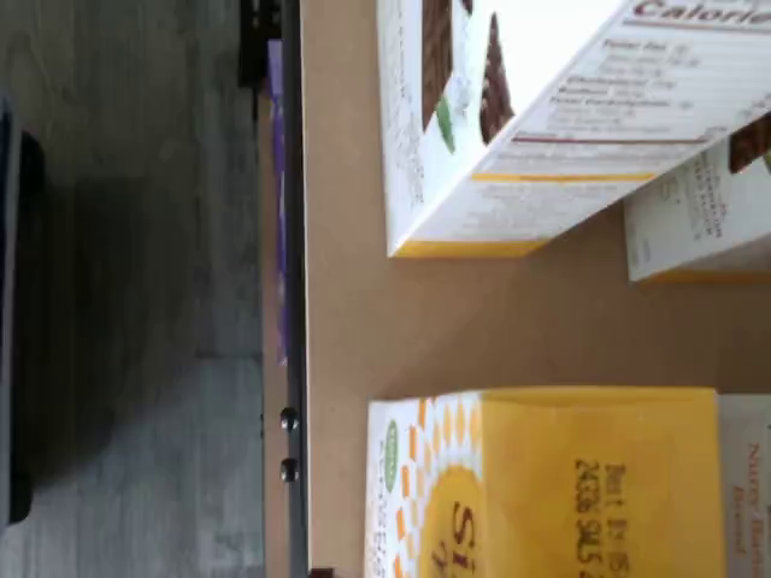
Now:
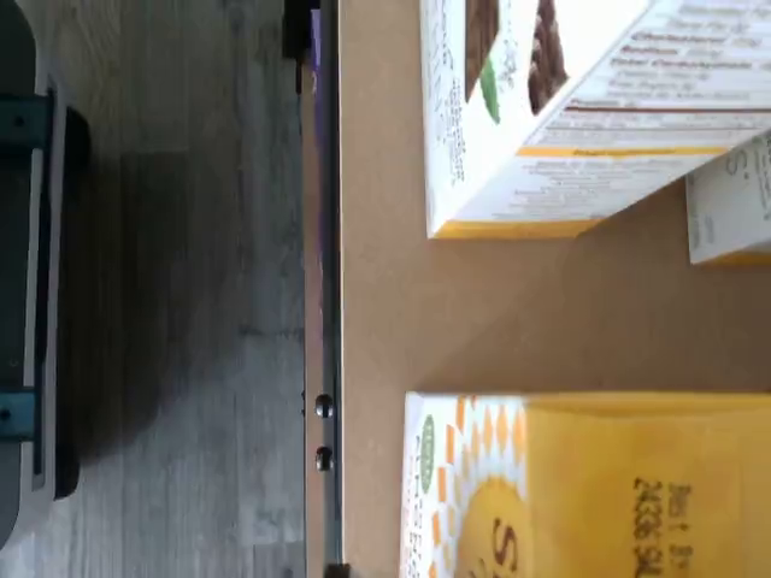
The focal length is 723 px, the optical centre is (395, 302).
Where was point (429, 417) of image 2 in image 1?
[392, 421]
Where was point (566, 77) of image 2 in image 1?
[512, 114]
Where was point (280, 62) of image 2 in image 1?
[235, 89]
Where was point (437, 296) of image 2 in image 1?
[398, 312]
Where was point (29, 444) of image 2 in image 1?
out of view
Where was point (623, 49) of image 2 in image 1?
[560, 90]
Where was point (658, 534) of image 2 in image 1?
[597, 509]
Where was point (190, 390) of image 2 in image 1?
[146, 415]
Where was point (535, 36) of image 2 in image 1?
[485, 76]
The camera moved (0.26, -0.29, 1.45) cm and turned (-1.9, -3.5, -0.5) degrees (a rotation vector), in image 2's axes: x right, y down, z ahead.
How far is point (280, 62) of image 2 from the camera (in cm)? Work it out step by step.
In image 1: (235, 89)
Lens distortion: small
Corrected for the turn = (235, 89) rotated by (1.9, 3.5, 0.5) degrees = (281, 64)
Shift in y = 64 - 62 = 2 px, too small to triangulate
Estimated depth: about 103.0 cm
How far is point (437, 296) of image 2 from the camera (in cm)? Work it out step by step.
In image 1: (398, 312)
Lens distortion: small
Corrected for the turn = (398, 312) rotated by (1.9, 3.5, 0.5) degrees = (442, 288)
Shift in y = 288 - 296 = -8 px, too small to triangulate
Estimated depth: about 24.7 cm
